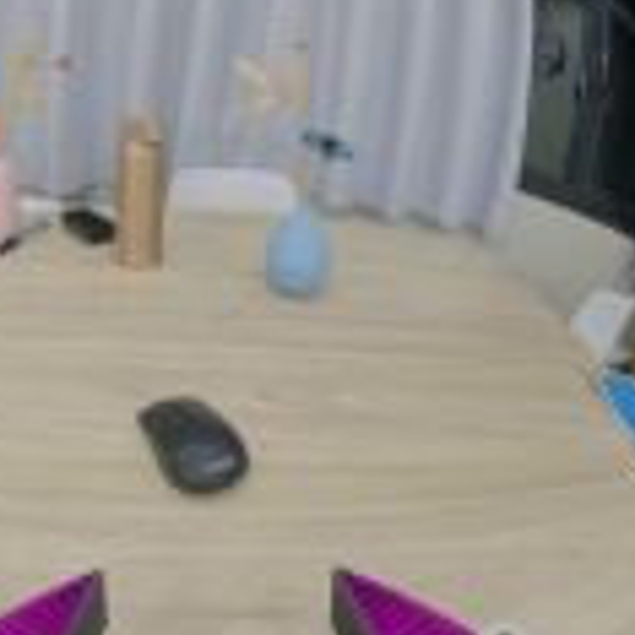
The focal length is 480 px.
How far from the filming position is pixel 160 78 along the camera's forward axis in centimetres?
106.7

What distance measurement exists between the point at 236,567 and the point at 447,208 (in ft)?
4.499

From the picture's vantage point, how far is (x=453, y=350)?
1.992 feet

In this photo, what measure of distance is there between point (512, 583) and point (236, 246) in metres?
0.631

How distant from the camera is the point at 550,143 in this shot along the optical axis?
1841mm

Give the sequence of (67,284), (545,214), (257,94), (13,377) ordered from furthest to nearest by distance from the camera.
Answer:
1. (545,214)
2. (257,94)
3. (67,284)
4. (13,377)

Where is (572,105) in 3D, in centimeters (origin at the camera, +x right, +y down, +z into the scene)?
(124.0, -103.4, 179.4)

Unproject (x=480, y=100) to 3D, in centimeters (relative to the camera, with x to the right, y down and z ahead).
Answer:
(52.5, -67.8, 128.5)

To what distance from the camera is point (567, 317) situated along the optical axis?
1.850 m

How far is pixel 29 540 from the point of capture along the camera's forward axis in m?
0.243

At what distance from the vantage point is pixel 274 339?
0.533 meters

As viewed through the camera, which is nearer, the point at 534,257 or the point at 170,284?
the point at 170,284

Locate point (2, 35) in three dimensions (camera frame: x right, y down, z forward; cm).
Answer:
(-77.2, -83.2, 89.8)

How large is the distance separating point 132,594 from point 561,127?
2.280m

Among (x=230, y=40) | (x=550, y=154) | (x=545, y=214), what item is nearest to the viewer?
(x=230, y=40)

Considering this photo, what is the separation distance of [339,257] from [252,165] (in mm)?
627

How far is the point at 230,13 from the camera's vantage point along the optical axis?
106.0 cm

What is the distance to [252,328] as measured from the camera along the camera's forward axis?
54.3 centimetres

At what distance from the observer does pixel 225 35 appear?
1.085 m

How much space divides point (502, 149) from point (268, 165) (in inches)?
30.12

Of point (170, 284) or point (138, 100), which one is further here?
point (138, 100)

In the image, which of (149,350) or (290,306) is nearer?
(149,350)

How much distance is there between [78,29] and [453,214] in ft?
3.941
